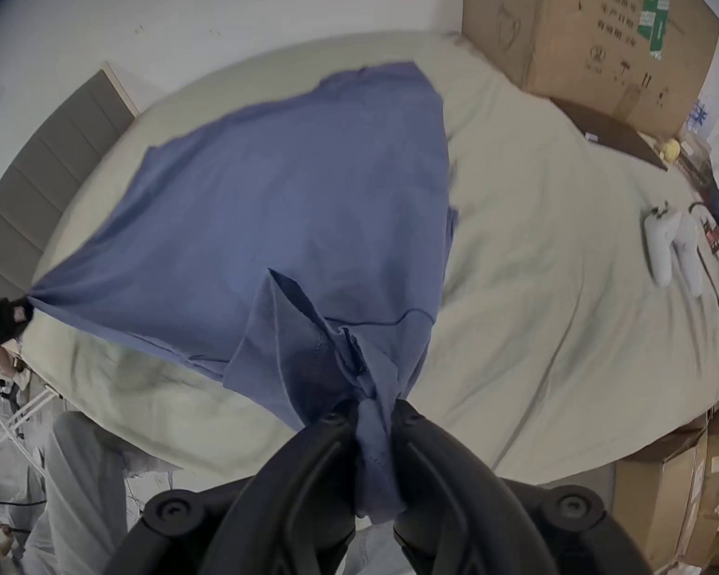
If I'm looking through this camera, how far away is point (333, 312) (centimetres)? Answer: It's about 21.2 centimetres away.
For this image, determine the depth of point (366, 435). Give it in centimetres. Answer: Close to 8.1 centimetres.
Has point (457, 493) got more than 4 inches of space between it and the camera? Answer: No
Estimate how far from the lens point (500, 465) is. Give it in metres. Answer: The depth is 0.150 metres.
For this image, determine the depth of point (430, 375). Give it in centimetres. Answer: Close to 18.9 centimetres.
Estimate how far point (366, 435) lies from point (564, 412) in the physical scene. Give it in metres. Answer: approx 0.187 metres
